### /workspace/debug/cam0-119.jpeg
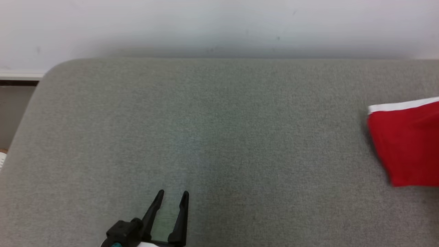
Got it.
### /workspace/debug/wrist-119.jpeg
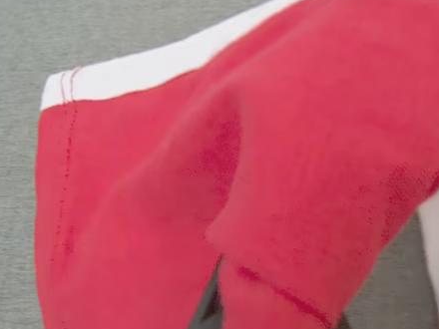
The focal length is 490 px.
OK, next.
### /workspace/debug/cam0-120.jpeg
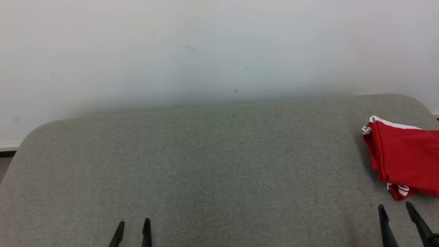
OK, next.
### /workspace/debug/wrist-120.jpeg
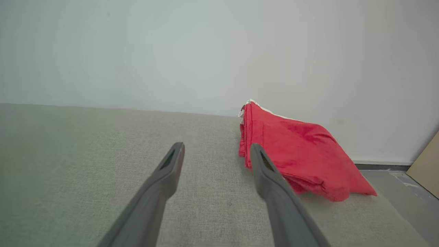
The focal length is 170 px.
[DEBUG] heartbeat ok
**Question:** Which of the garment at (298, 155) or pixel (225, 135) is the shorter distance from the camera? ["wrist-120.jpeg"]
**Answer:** The garment at (298, 155).

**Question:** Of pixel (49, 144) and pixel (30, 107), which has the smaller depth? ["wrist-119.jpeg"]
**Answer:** Pixel (49, 144).

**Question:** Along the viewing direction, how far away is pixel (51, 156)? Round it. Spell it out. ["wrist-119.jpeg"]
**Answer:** Twenty centimetres.

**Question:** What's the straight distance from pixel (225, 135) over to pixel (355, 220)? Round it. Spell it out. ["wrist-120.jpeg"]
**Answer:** Twenty-four centimetres.

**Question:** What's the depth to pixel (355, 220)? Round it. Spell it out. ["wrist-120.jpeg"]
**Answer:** Twenty-three centimetres.

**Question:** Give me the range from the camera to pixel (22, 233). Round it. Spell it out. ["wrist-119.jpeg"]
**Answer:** Twenty-three centimetres.

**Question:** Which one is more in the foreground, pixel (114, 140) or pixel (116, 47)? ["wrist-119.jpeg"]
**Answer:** Pixel (114, 140).

